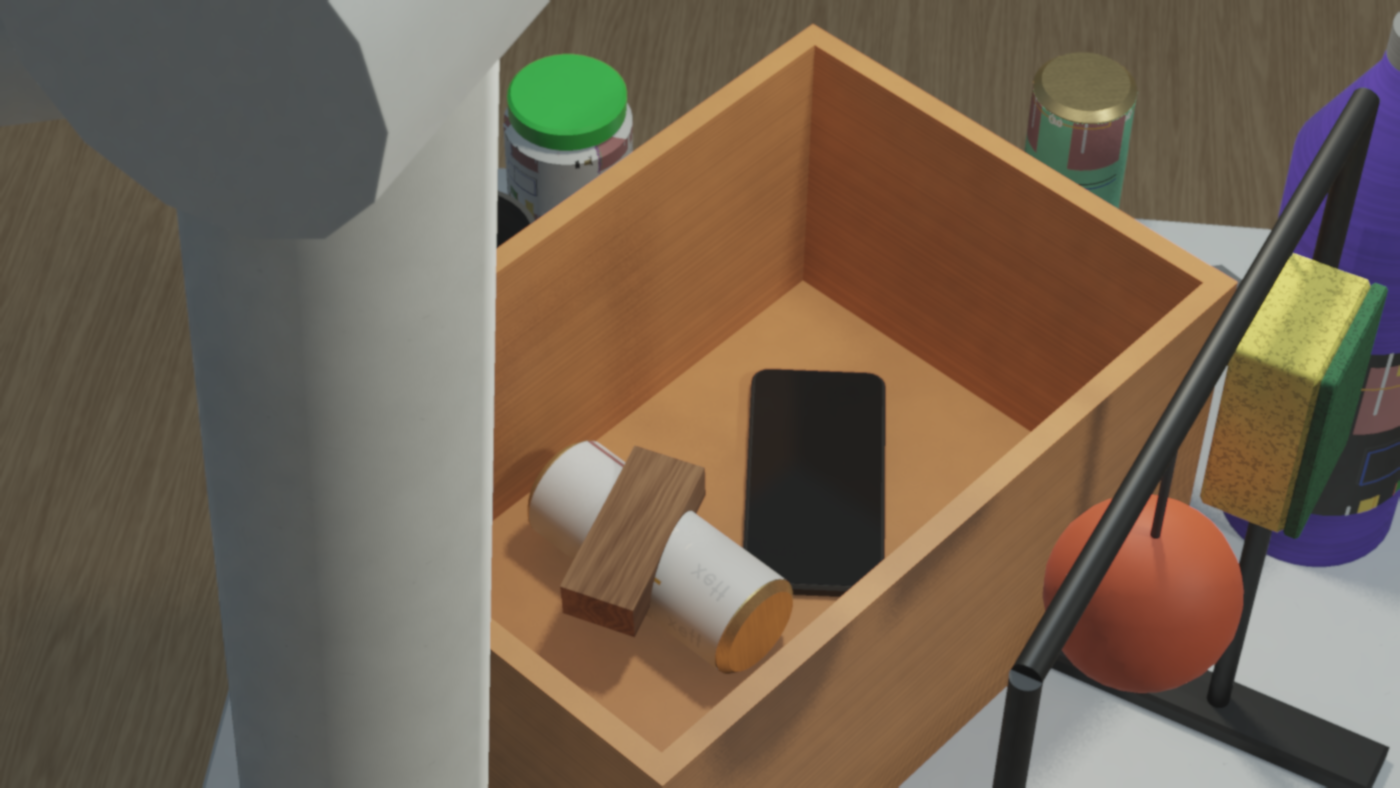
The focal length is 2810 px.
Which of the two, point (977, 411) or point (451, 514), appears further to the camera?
point (977, 411)

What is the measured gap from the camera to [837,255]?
1481 mm

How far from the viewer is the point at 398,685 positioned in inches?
30.29

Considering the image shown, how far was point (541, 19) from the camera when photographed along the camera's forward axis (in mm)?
2754

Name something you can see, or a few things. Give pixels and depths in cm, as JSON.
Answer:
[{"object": "block", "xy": [631, 540], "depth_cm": 132.8}, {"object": "sponge", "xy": [1292, 396], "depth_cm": 98.7}]

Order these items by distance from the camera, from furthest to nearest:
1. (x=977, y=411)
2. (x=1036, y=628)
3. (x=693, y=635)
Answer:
1. (x=977, y=411)
2. (x=693, y=635)
3. (x=1036, y=628)

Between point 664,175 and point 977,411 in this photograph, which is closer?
point 664,175

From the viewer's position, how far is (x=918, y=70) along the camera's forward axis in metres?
2.71

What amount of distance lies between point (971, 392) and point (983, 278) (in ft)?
0.28

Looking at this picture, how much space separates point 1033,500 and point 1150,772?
16.1cm

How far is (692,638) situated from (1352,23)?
164.8cm

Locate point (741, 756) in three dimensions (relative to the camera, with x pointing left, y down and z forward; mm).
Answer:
(-17, 147, 1143)

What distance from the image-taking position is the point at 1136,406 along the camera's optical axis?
127.2cm

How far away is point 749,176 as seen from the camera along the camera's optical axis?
1414mm

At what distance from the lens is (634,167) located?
133.3 cm

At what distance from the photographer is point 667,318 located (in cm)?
142.8

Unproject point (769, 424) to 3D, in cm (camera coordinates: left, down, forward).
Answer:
(-3.6, 1.6, 143.7)

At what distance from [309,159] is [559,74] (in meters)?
0.90
